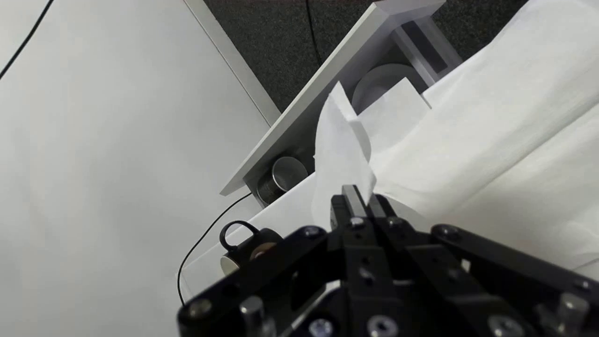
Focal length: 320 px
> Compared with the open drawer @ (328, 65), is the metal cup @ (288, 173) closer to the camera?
no
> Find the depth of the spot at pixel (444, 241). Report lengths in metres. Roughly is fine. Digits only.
0.11
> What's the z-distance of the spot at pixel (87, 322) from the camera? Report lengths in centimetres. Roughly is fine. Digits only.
103
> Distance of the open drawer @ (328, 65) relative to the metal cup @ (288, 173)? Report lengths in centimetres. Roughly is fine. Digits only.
35
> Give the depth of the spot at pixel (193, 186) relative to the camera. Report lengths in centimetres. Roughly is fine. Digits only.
138
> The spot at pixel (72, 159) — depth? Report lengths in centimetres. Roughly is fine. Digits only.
117
